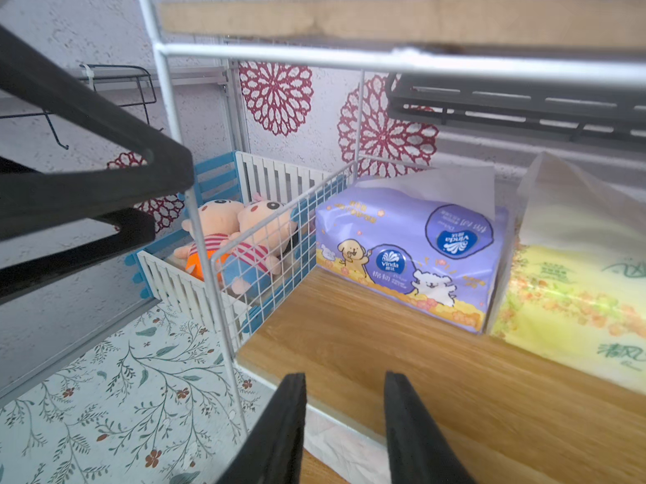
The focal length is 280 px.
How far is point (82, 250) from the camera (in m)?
0.136
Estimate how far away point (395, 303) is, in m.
0.220
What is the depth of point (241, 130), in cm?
70.7
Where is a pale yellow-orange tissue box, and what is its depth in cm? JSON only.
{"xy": [621, 302], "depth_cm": 14.4}
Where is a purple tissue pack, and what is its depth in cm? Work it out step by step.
Position in the image: (420, 250)
Edges: (317, 241), (497, 271)
Size in pixels = √((497 - 317)² + (271 - 241)²) = 182 px
Actual size ≈ 13.4 cm
Depth = focal length · actual size / size in pixels = 280 · 13.4 / 182 = 20.6 cm
